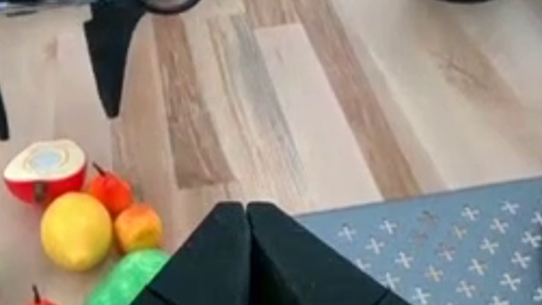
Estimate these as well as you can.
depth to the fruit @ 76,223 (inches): 16.4
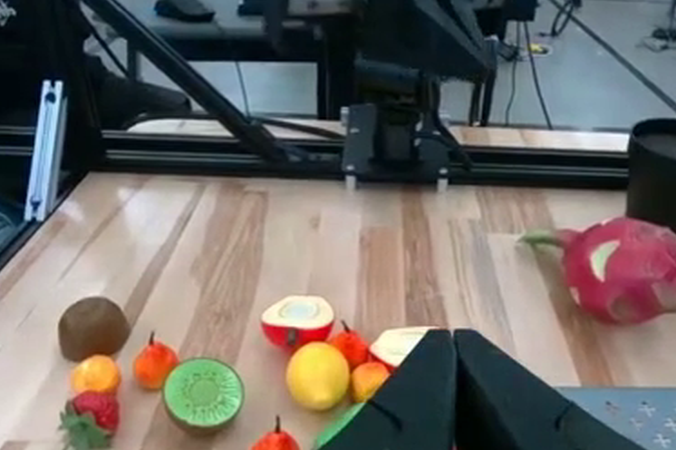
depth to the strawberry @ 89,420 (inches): 14.2
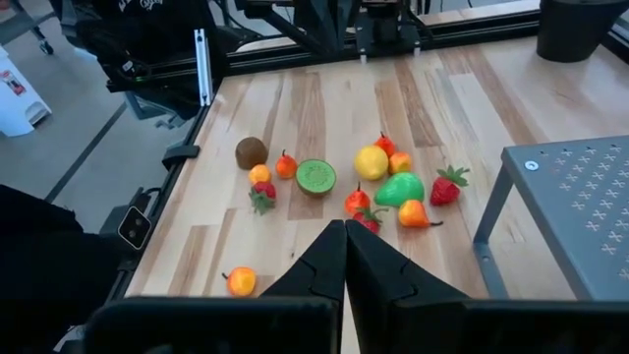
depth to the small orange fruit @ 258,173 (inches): 17.2
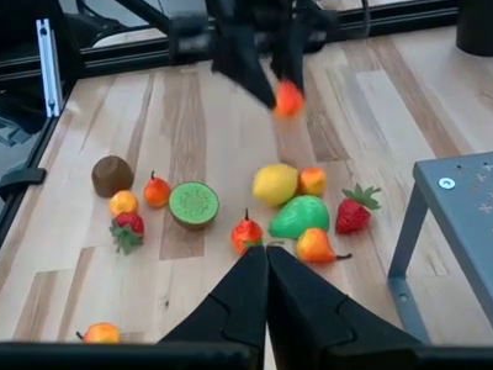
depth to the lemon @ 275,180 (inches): 16.2
